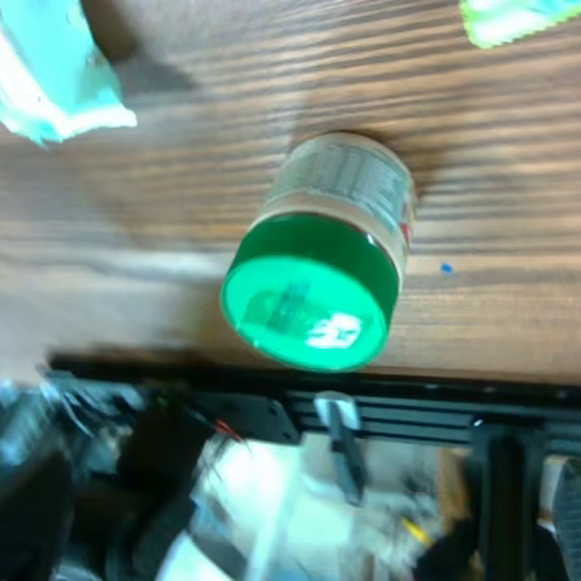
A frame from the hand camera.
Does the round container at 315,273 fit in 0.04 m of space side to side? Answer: No
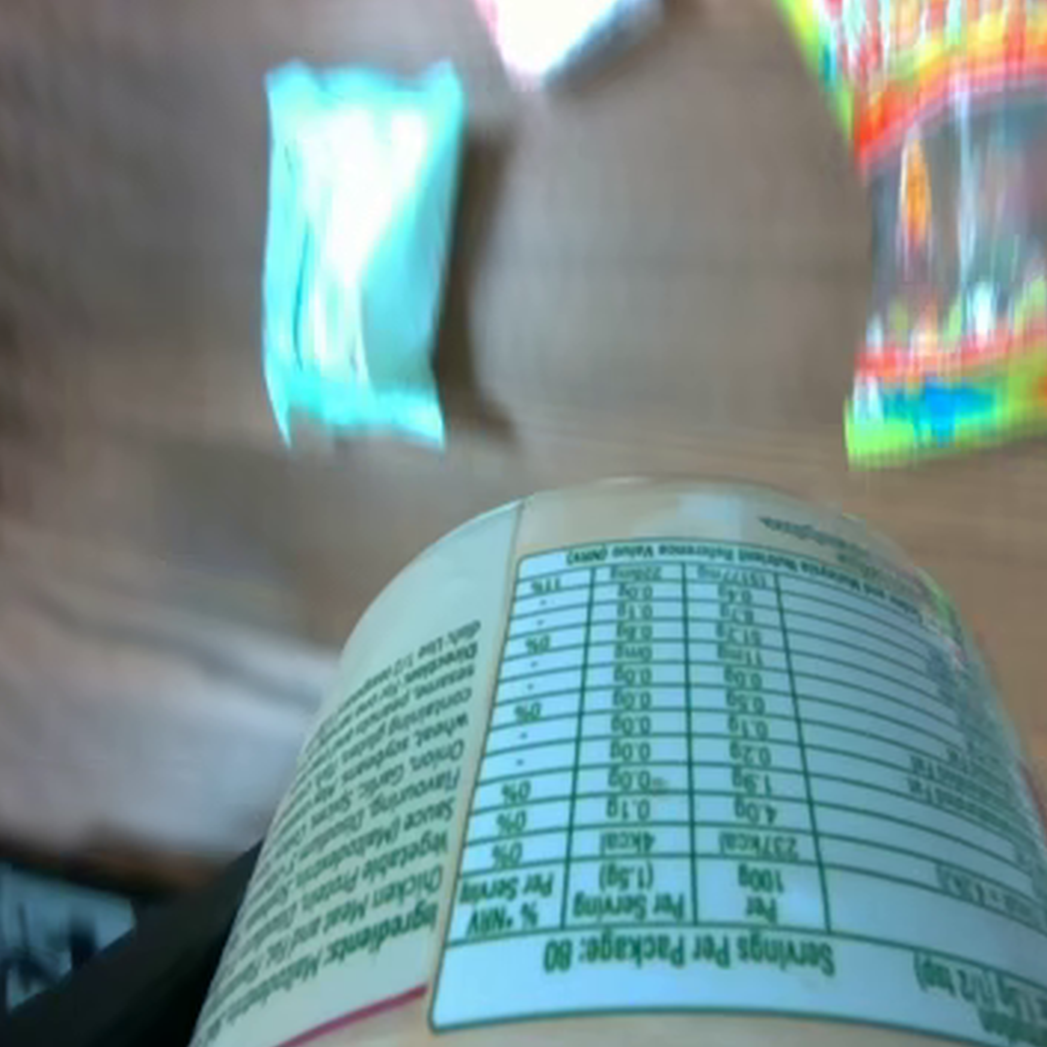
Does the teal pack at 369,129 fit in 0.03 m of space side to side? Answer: No
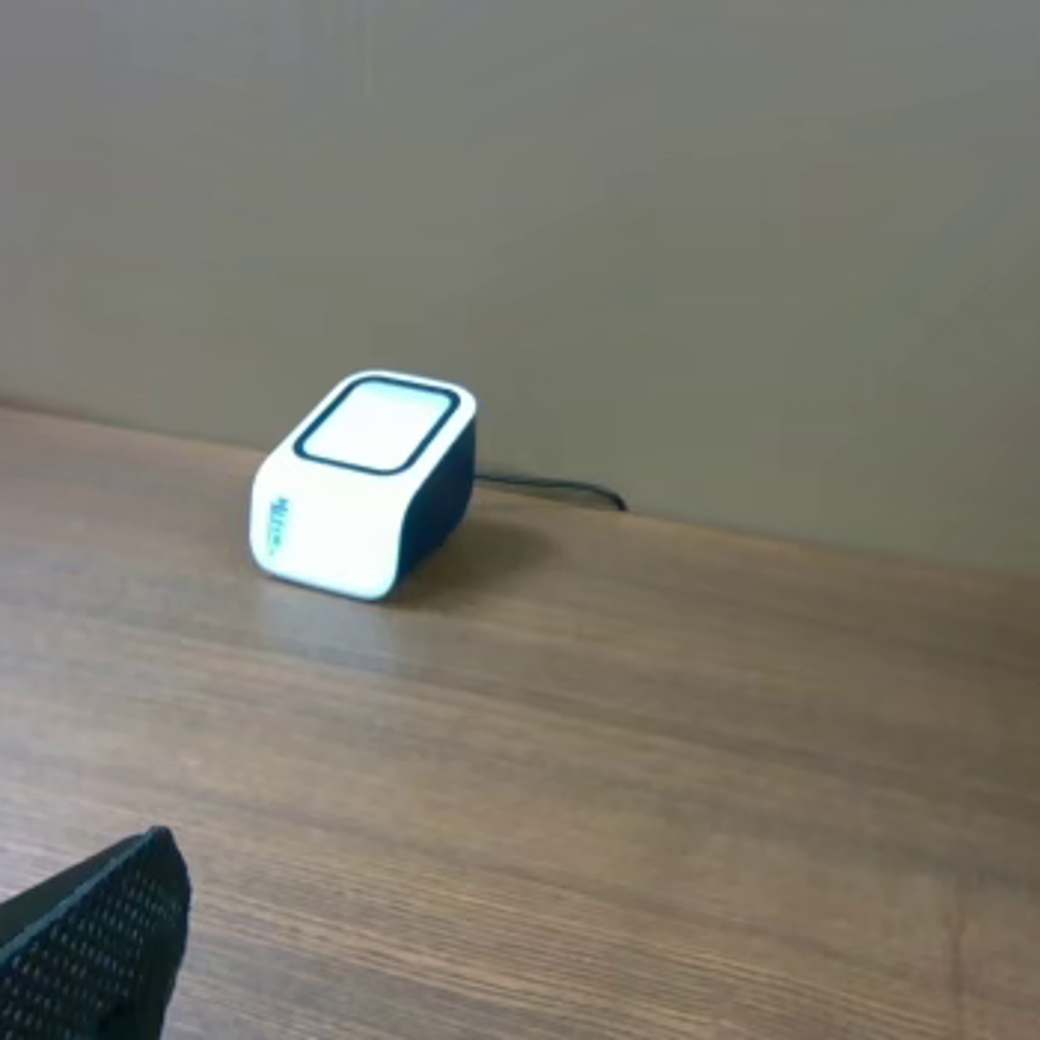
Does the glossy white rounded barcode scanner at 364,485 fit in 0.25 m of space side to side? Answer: Yes
